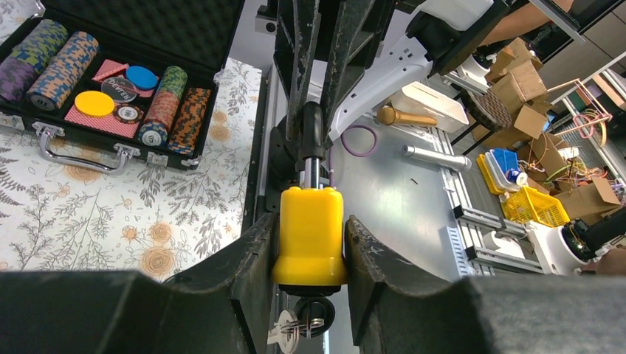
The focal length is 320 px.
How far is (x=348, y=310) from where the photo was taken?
1.705 feet

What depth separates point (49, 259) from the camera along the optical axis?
37.4 cm

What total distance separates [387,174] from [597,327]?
0.746 m

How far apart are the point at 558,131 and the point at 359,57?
447.7 cm

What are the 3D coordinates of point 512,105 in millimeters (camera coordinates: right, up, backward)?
(1782, 671, -2828)

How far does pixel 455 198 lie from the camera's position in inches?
33.23

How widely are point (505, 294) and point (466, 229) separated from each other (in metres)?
0.852

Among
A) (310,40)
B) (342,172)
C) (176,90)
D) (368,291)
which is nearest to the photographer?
(368,291)

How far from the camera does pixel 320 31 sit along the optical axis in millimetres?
149

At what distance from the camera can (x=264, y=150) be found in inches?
24.19

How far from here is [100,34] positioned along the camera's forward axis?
0.541 meters

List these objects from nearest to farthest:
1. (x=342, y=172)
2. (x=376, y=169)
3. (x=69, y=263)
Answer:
1. (x=69, y=263)
2. (x=342, y=172)
3. (x=376, y=169)

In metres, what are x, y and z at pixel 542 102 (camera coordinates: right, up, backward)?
(2.064, 0.707, -2.837)

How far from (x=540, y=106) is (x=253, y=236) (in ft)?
11.589

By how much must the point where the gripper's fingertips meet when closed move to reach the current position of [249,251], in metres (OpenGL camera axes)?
(-0.018, -0.003, 0.053)

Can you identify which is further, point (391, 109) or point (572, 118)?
point (572, 118)

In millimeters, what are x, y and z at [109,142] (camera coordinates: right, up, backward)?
(-294, 54, -452)

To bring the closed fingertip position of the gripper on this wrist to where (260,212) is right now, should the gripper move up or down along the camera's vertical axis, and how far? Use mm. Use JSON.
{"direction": "down", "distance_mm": 36}

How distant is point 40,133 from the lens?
417 mm

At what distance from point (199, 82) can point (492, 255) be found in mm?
754

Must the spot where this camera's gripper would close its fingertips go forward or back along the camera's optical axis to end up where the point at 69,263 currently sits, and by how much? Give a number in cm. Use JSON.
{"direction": "forward", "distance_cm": 23.2}

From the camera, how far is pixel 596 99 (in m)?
3.421

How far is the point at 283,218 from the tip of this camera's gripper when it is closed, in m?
0.034

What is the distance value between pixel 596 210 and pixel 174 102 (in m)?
3.363

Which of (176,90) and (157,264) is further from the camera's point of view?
(176,90)

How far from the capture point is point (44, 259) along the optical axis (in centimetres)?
37.2

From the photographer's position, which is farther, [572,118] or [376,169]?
[572,118]
